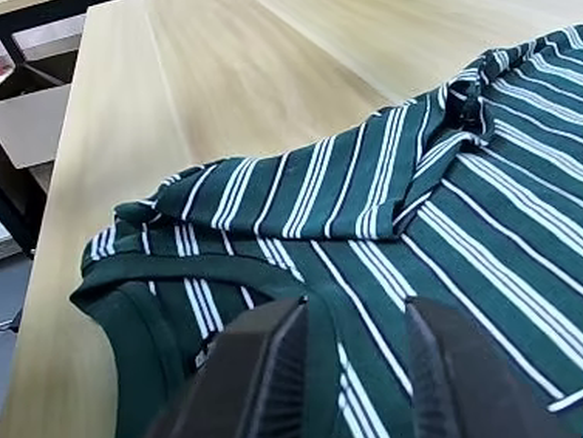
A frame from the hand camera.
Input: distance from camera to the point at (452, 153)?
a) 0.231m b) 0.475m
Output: a)
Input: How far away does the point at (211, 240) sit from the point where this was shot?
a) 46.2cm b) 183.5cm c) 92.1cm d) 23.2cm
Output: d)
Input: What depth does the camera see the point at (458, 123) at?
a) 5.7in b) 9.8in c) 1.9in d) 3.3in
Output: b)
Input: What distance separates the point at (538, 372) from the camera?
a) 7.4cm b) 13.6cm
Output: b)
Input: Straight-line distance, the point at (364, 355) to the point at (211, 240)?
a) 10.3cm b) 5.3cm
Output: a)
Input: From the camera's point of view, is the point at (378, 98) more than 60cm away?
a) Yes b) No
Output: b)
